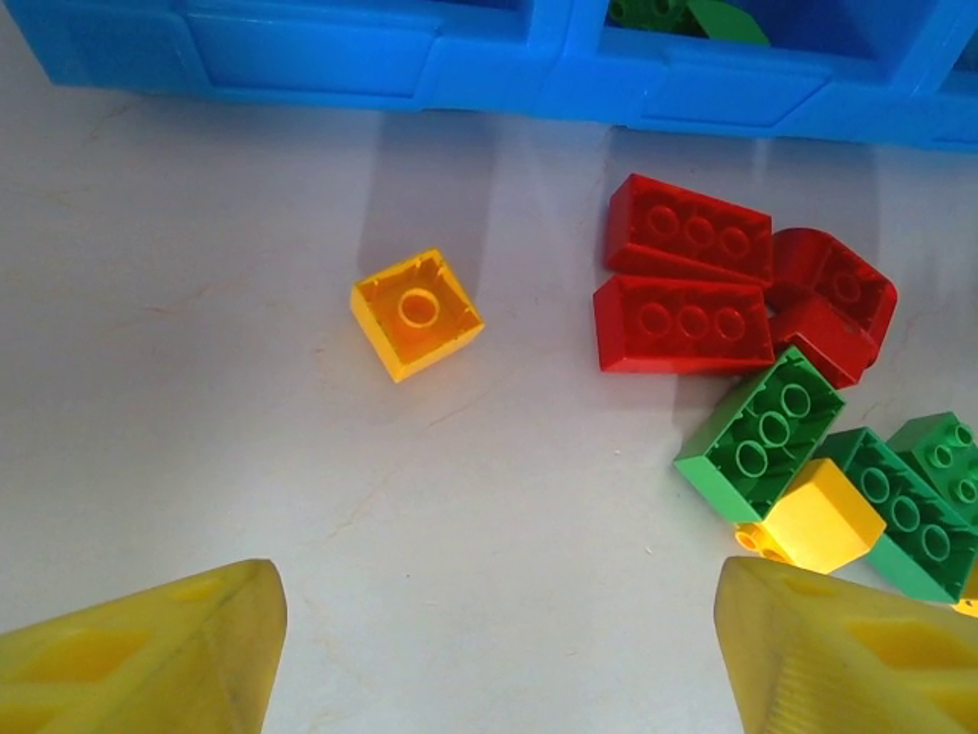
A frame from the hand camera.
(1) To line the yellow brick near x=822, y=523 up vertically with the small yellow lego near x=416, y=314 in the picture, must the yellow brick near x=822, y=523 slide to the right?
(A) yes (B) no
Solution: (B)
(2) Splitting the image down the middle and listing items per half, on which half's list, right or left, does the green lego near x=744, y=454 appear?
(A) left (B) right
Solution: (B)
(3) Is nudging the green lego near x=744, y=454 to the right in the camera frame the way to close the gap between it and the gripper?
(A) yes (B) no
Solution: (B)
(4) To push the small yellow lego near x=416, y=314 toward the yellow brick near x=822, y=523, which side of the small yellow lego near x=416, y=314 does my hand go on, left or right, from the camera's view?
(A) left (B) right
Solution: (A)
